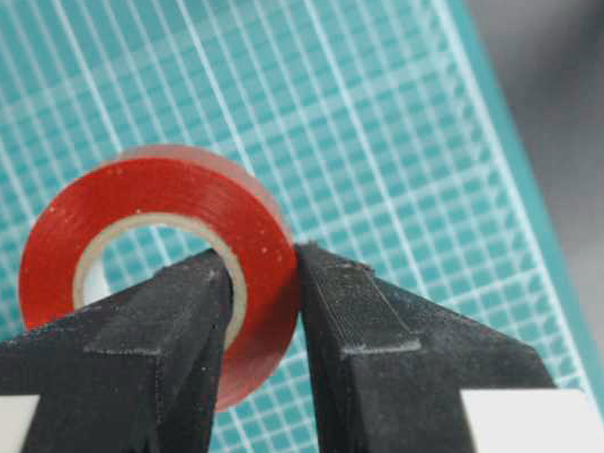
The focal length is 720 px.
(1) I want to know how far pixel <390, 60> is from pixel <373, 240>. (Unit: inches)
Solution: 3 in.
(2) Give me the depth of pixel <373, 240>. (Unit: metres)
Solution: 0.32 m.
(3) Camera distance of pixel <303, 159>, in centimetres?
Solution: 31 cm.
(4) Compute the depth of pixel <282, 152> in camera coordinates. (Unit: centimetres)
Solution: 31 cm.
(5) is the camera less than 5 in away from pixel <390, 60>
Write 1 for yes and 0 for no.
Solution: 0
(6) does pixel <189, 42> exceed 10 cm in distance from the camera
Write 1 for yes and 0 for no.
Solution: 1
